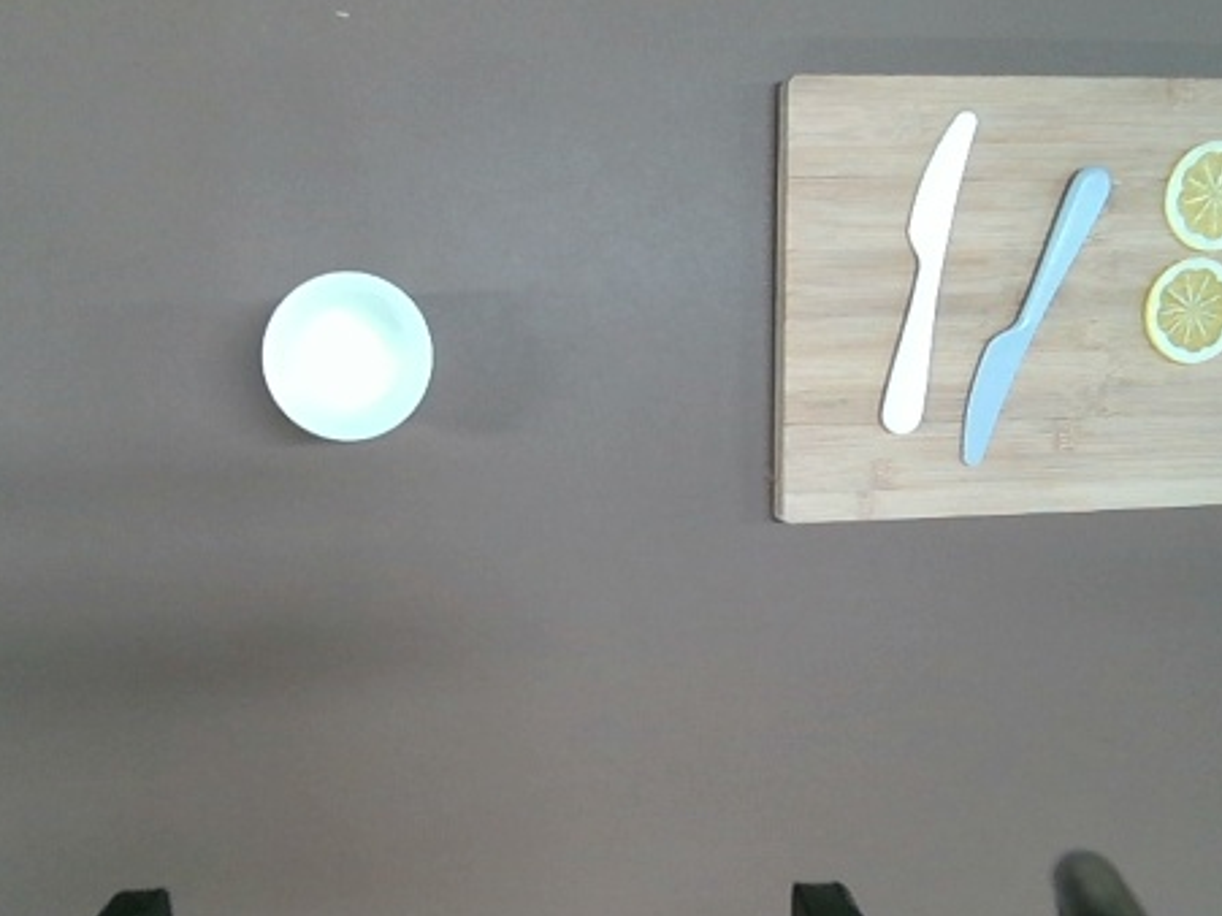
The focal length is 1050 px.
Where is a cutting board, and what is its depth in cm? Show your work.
Location: (1106, 426)
Edge pixels: (1064, 79), (1064, 510)
Size in pixels = 510 − 79 = 431 px
Real size ≈ 23.7 cm
Depth = focal length × real size / size in pixels = 1050 × 23.7 / 431 = 57.7 cm
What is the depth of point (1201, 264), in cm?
58.8
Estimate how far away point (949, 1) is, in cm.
55.8
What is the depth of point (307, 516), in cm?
56.7
